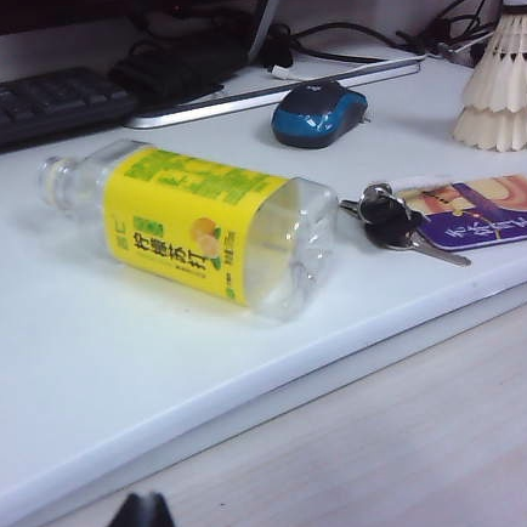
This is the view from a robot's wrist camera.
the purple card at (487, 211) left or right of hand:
Right
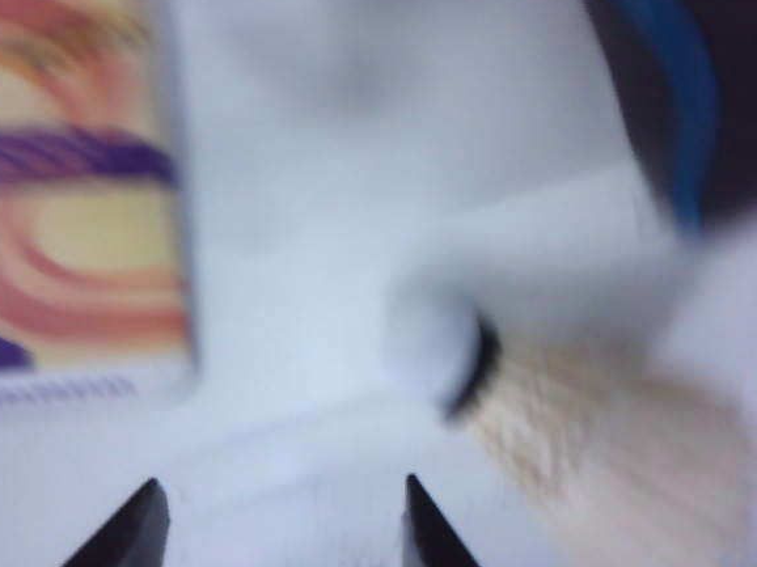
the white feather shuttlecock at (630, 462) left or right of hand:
Right
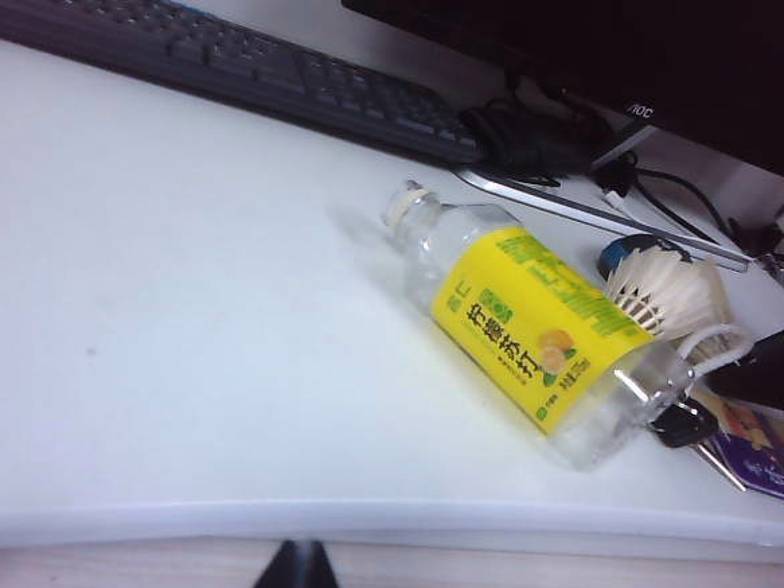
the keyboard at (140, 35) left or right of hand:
Left
